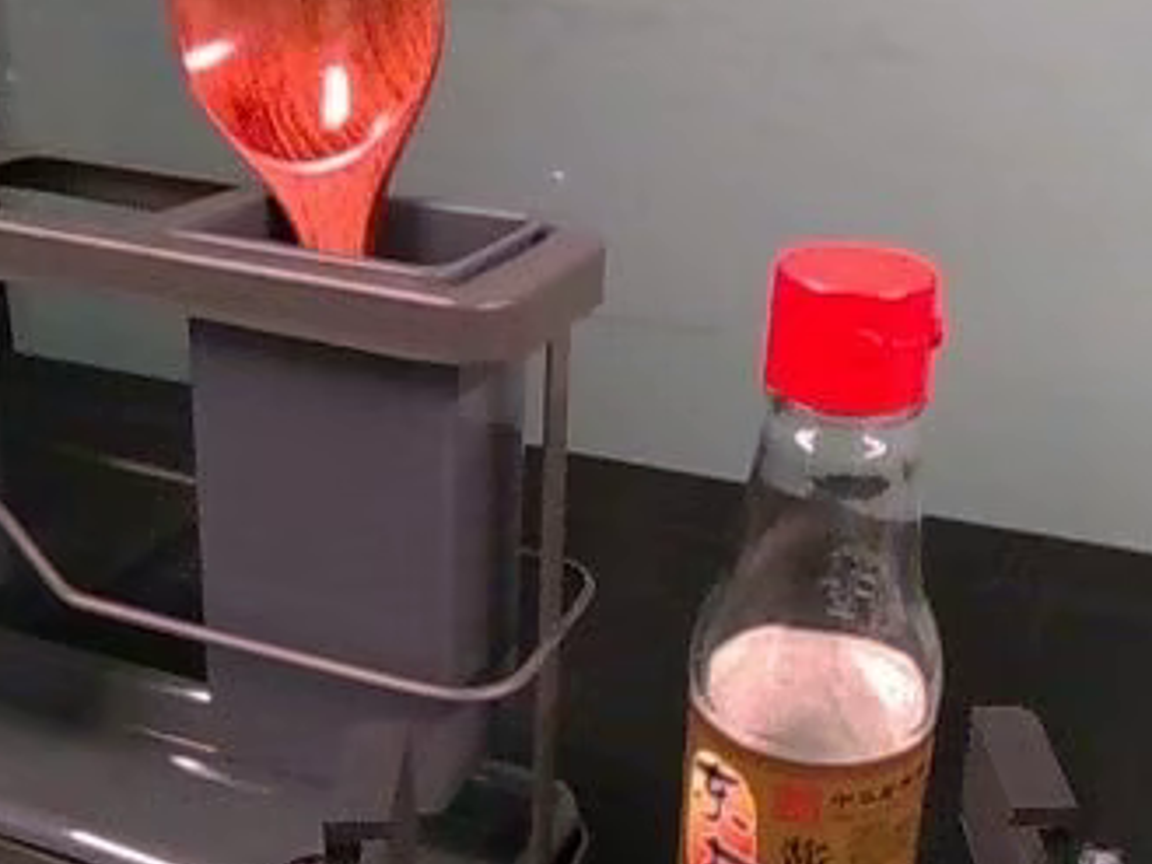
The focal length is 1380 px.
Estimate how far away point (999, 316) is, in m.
0.803
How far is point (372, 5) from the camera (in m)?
0.299
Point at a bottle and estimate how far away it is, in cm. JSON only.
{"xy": [814, 641], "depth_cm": 24.6}
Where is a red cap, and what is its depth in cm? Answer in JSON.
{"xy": [852, 302], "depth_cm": 22.7}
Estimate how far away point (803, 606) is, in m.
0.245
